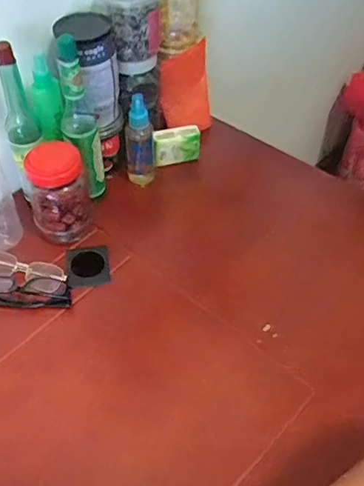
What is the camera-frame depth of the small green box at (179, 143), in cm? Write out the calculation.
Edges: (153, 146), (200, 146)
Actual size across the view: about 7.2 cm
Size in pixels = 200 - 153 = 47 px
Focal length: about 490 px
Distance = focal length * actual size / size in pixels = 490 * 7.2 / 47 = 75.1 cm
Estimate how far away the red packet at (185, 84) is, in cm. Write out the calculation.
Edges: (199, 40), (205, 130)
Actual size across the view: about 14.5 cm
Size in pixels = sqrt((205 - 199)^2 + (130 - 40)^2) = 90 px
Distance = focal length * actual size / size in pixels = 490 * 14.5 / 90 = 78.9 cm
